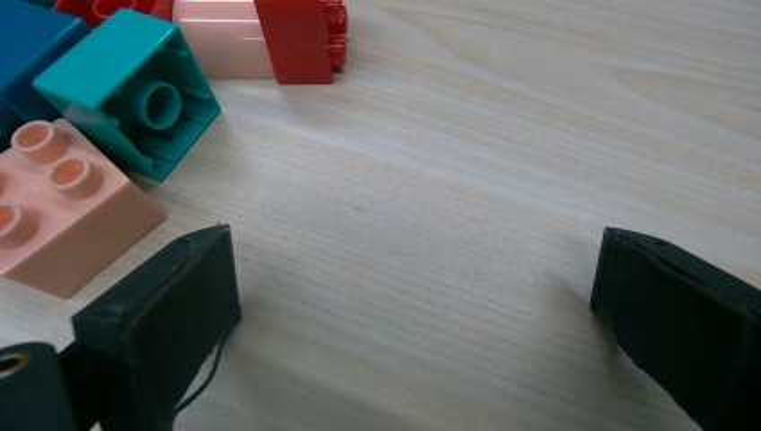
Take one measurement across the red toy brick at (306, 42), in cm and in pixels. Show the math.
Actual size: about 2.5 cm
Edge pixels: (266, 42), (345, 42)
Apparent size = 345 - 266 = 79 px
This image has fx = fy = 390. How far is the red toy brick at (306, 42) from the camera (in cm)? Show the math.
Distance = focal length * actual size / apparent size = 390 * 2.5 / 79 = 12.3 cm
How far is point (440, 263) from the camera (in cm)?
10.5
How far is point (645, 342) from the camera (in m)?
0.073
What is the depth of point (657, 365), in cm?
7.0
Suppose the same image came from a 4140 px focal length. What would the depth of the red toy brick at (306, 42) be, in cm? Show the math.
Distance = focal length * actual size / apparent size = 4140 * 2.5 / 79 = 131.0 cm
